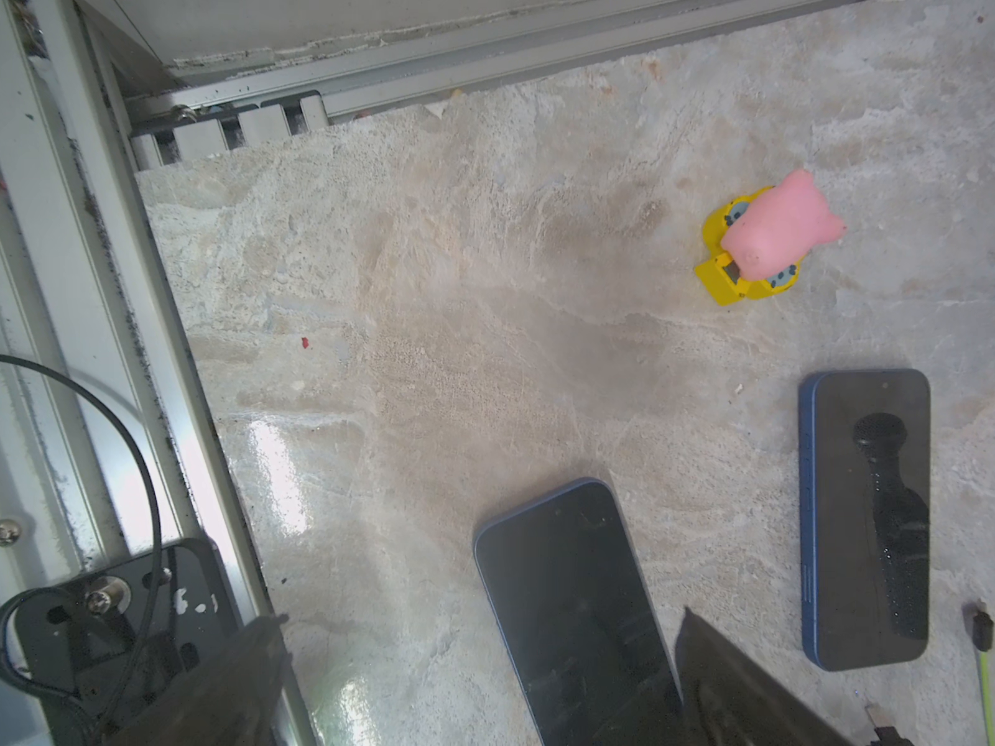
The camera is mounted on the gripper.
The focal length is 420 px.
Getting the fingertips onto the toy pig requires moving one hundred twenty-nine millimetres to the right, sixty-seven millimetres up and one hundred twenty-three millimetres forward.
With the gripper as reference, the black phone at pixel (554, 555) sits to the right.
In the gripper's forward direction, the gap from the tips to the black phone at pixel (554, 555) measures seventy-two millimetres.
